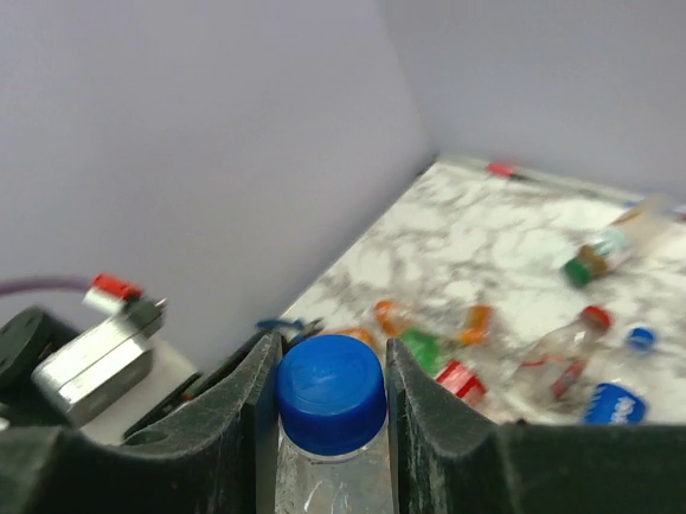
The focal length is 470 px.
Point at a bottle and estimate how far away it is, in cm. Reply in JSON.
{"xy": [638, 225], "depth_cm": 63.0}
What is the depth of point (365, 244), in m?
0.91
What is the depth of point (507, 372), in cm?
62.4
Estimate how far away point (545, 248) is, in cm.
72.6
